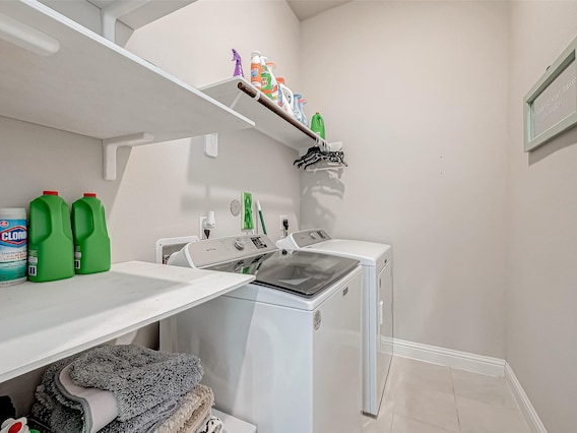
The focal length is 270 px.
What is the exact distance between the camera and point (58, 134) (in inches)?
35.4

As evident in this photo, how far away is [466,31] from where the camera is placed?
2.20 meters

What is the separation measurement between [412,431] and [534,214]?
143 centimetres

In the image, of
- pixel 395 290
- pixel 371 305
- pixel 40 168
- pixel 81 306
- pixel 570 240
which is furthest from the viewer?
pixel 395 290

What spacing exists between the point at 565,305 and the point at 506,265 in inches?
37.6

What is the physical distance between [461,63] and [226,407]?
2806mm

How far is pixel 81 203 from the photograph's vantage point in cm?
91

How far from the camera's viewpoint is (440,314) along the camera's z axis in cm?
229

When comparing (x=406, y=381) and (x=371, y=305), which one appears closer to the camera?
(x=371, y=305)

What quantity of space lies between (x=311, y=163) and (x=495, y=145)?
56.6 inches

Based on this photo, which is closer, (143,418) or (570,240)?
(143,418)

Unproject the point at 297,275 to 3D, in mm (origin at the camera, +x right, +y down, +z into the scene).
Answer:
(35, 248, 1138)

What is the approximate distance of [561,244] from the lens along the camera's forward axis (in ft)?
4.26

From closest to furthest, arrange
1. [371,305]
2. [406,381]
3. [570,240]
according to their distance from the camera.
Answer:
[570,240]
[371,305]
[406,381]

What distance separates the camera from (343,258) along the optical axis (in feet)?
5.19

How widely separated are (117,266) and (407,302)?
2.23 metres

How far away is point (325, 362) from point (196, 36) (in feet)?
5.53

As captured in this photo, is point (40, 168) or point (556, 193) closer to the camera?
point (40, 168)

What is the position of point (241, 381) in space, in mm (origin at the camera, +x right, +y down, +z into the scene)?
(-173, 604, 997)

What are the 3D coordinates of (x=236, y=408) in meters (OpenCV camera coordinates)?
(-0.19, 0.71, 1.01)

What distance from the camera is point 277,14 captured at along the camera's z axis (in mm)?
2341

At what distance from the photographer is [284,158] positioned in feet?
8.05

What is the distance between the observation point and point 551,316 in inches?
54.6
